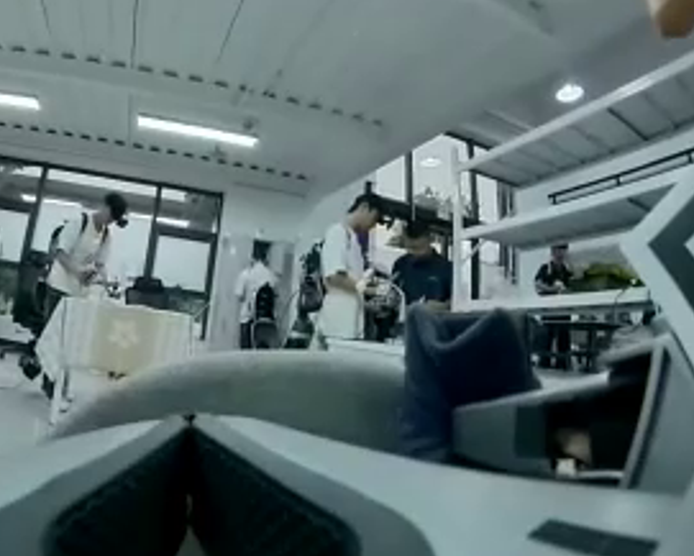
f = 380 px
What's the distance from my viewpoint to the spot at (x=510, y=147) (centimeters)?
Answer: 232.4 centimeters
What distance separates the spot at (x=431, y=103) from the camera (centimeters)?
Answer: 376.3 centimeters
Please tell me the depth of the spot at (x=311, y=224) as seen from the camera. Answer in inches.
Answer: 223.5 inches
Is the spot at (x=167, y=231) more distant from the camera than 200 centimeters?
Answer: yes
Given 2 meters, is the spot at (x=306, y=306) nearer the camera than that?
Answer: no
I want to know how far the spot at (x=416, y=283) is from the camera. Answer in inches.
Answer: 104.3 inches
